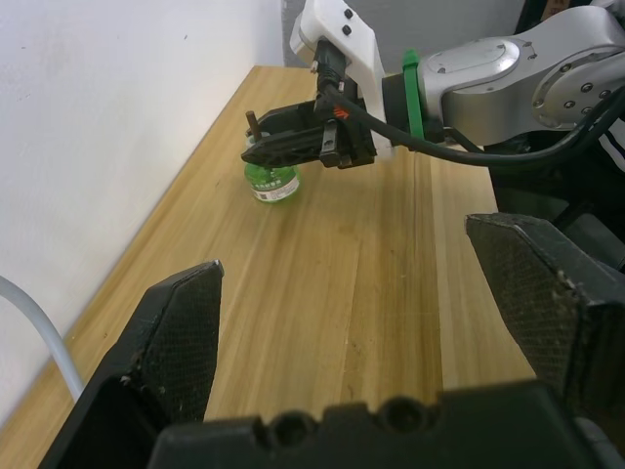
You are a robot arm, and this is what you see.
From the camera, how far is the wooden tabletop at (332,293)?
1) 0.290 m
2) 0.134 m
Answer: 1)
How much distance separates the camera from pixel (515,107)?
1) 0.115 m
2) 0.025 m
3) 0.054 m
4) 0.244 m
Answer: 4)
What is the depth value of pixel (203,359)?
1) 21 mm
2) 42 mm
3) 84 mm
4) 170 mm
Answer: 3)
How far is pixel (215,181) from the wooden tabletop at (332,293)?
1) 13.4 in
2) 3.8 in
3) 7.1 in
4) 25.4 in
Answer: 3)
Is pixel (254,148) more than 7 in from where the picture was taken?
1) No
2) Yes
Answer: 2)
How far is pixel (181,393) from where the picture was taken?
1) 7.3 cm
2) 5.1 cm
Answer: 1)
